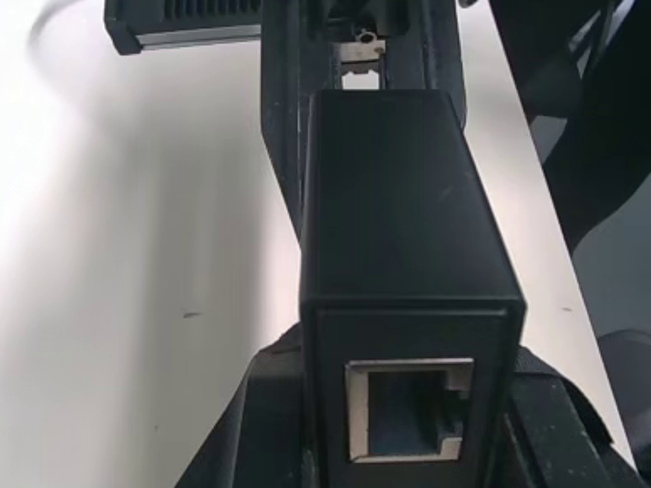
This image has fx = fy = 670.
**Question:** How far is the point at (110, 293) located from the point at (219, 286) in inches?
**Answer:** 1.5

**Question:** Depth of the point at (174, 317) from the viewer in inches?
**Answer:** 9.1

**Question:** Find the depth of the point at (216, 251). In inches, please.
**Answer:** 10.0

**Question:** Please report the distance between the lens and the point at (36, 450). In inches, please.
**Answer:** 7.5

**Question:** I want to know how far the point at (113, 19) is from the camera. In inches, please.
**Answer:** 9.1

